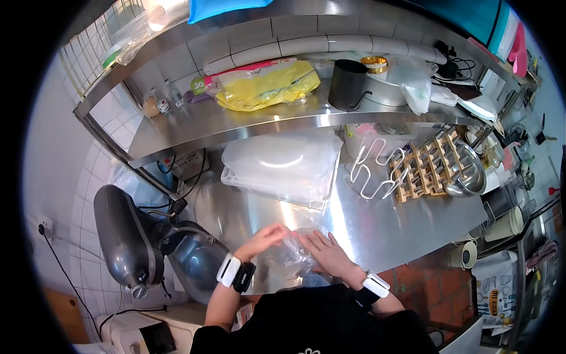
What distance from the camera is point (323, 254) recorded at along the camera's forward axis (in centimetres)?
41.4

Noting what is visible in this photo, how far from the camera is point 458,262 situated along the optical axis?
29.05 inches

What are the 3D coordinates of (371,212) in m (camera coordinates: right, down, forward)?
(0.277, 0.101, 0.649)

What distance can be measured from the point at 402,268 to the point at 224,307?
1329mm

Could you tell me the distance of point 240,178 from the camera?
0.575m

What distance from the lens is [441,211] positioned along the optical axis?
677 mm

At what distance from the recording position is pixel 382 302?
12.46 inches

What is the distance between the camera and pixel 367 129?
2.084 ft

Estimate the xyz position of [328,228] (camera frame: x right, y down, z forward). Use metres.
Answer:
(0.223, 0.325, 1.370)

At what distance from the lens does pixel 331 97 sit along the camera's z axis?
375 mm

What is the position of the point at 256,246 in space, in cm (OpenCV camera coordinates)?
(-9.6, 13.4, 38.3)

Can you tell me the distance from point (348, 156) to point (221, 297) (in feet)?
2.134

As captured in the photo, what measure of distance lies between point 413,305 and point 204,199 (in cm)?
170.7

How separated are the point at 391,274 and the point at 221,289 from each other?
126.6 cm

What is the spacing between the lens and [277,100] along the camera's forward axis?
37.1 centimetres

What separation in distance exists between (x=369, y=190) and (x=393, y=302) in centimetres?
43.1

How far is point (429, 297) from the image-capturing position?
3.230 ft
